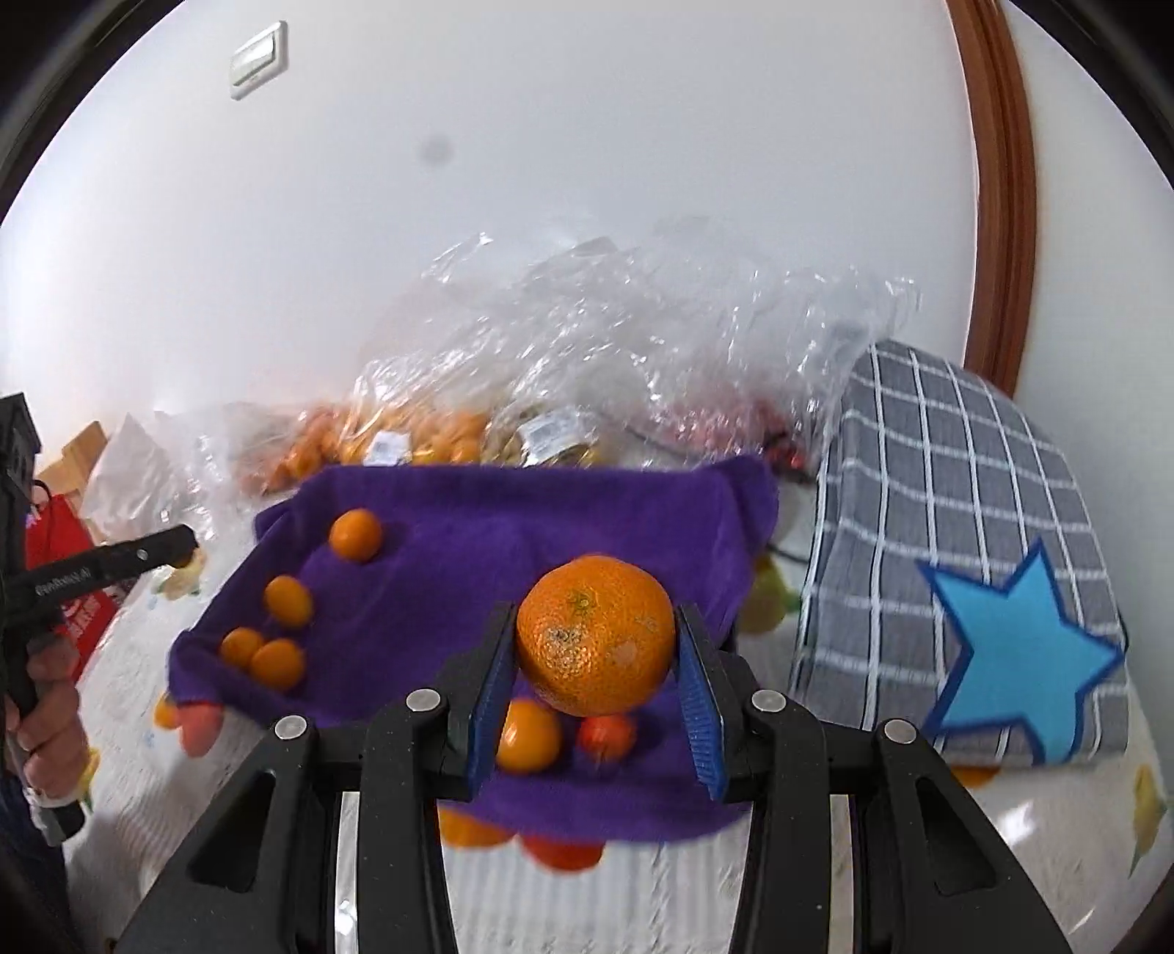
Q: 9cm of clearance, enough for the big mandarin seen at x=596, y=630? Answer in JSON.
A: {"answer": true}
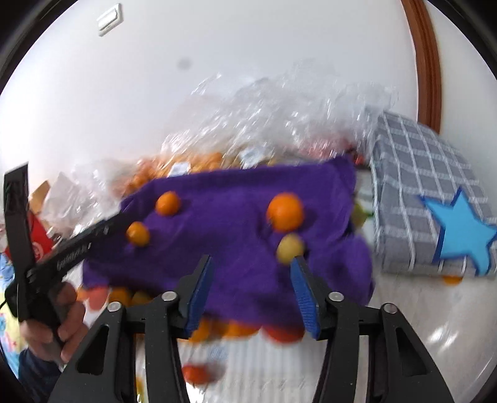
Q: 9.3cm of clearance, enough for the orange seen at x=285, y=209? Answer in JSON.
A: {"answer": true}
